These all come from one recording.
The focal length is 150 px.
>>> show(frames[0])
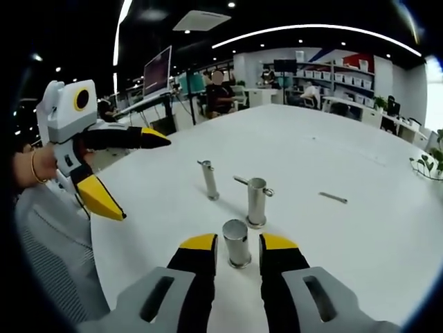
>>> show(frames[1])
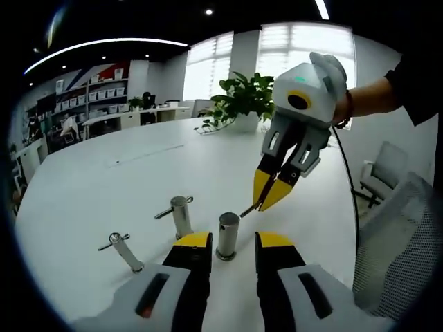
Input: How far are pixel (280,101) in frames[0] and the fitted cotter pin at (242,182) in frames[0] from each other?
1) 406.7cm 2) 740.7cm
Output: 1) 406.7cm
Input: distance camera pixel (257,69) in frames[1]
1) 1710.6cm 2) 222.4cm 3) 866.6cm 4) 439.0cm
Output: 2) 222.4cm
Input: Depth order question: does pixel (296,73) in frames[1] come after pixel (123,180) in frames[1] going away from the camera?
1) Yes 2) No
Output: 2) No
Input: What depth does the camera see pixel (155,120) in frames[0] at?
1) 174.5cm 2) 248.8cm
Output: 1) 174.5cm
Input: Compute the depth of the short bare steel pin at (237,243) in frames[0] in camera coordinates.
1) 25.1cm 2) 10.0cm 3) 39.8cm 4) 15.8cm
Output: 2) 10.0cm
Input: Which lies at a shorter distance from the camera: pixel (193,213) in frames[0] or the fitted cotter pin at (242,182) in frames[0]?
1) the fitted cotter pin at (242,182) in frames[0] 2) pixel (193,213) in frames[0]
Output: 1) the fitted cotter pin at (242,182) in frames[0]
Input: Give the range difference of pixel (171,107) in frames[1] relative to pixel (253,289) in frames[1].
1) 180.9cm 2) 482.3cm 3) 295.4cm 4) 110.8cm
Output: 3) 295.4cm
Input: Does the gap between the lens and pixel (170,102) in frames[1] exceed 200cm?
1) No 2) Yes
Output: 2) Yes
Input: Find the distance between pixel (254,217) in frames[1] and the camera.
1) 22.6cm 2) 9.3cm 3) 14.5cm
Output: 1) 22.6cm
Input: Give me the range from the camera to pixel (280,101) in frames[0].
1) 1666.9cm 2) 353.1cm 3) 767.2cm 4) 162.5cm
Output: 2) 353.1cm
